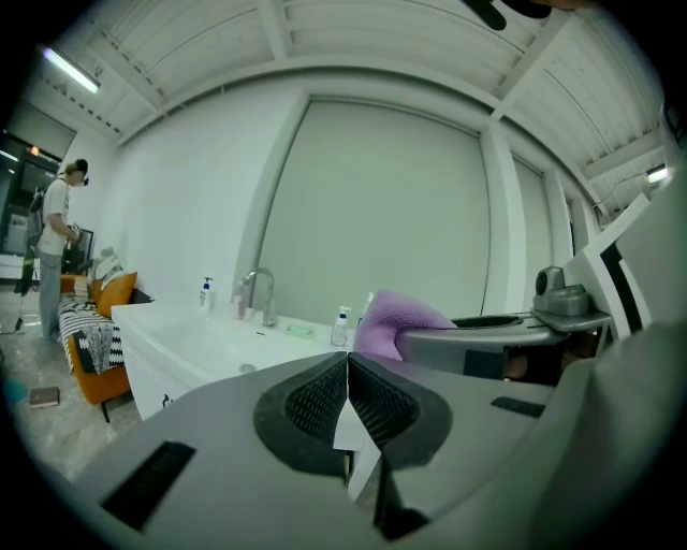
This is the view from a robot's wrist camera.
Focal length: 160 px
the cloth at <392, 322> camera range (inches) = 4.3
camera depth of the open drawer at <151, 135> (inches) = No open drawer in view
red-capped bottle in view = N
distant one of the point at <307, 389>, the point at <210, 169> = point at <210, 169>
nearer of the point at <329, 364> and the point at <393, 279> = point at <329, 364>
